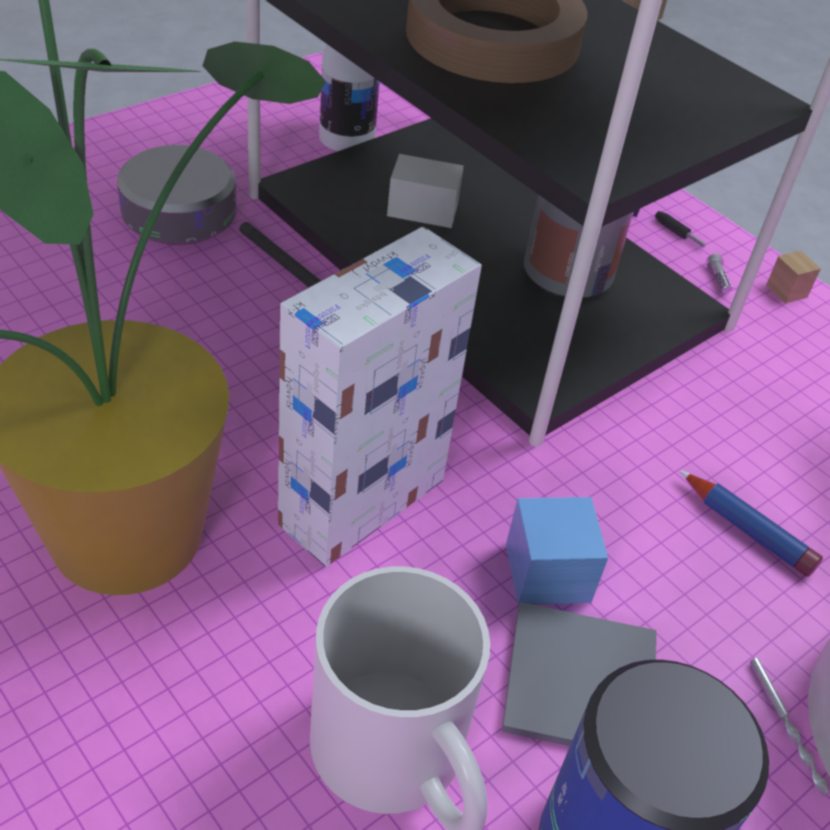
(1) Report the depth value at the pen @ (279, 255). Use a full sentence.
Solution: The image puts the pen @ (279, 255) at a depth of 775 millimeters.
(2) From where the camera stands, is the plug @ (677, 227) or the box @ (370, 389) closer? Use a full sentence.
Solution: Between the plug @ (677, 227) and the box @ (370, 389), the lens is nearest to the box.
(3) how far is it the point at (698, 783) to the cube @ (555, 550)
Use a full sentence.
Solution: The distance from the point at (698, 783) to the cube @ (555, 550) is 176 millimeters.
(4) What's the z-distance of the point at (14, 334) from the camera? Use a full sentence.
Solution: Looking through the camera, the point at (14, 334) is about 458 millimeters away.
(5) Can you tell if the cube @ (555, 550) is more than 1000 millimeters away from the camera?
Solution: No.
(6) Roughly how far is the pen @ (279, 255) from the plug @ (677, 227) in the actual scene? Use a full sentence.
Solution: Measured point to point, the pen @ (279, 255) and the plug @ (677, 227) are 315 millimeters apart.
